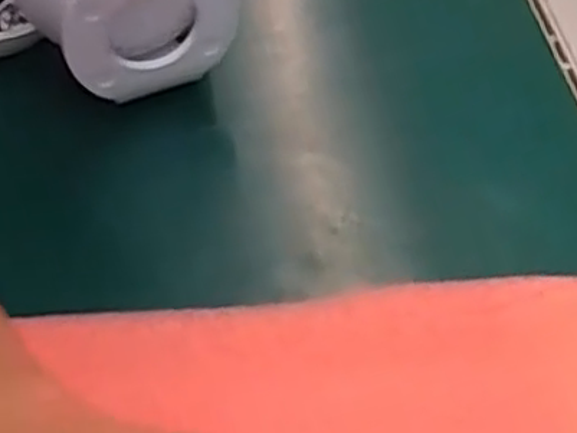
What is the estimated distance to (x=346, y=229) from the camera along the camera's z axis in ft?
1.463

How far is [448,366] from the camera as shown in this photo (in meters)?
0.380

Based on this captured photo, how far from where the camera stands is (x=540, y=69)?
0.529 metres

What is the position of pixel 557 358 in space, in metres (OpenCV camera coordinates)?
(0.109, 0.058, 0.380)

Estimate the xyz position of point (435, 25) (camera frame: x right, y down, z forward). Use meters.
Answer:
(0.084, -0.111, 0.536)

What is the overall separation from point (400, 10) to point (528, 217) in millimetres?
147

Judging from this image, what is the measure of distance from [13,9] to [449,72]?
25.3 cm

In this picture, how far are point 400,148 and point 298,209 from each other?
0.114m

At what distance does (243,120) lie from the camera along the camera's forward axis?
50.5 cm

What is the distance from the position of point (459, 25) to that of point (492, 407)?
0.245 meters

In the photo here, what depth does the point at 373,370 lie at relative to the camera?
1.233ft

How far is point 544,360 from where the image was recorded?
38.0 cm

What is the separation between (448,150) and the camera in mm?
551

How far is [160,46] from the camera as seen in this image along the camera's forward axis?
486mm

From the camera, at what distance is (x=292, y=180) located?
0.474 meters

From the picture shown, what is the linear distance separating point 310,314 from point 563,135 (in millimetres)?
232

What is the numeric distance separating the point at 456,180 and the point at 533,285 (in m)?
0.167

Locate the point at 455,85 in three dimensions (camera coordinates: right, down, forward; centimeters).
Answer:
(9.5, -7.5, 53.3)
